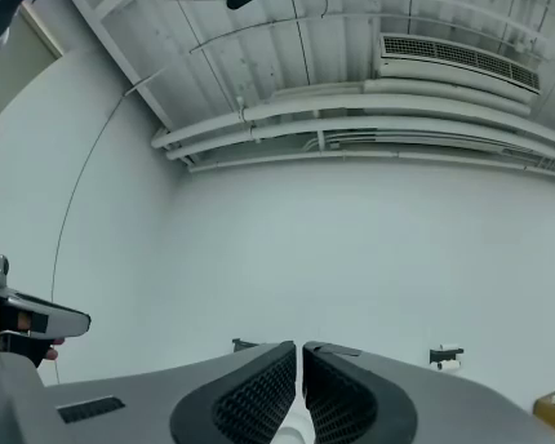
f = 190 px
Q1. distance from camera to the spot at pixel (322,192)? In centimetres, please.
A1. Estimated at 141.8 centimetres.

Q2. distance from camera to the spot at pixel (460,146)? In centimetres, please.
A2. Estimated at 119.5 centimetres.

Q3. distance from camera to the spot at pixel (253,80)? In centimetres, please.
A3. Estimated at 141.7 centimetres.

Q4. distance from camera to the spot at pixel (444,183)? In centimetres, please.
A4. Estimated at 117.5 centimetres.

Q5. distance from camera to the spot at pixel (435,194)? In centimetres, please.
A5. Estimated at 115.8 centimetres.

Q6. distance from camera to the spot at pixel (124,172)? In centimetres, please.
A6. Estimated at 137.5 centimetres.

